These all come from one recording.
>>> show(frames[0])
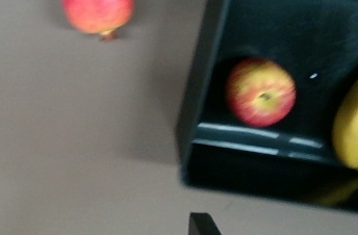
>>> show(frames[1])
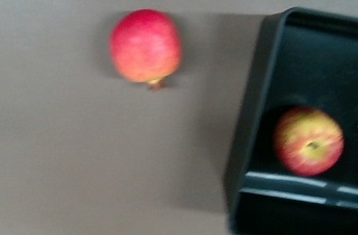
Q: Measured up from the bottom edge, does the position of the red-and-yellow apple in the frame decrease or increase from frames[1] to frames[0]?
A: Increase
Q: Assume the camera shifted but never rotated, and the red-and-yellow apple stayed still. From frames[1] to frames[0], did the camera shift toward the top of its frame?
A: No
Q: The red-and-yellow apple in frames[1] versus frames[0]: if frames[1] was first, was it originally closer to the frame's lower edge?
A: Yes
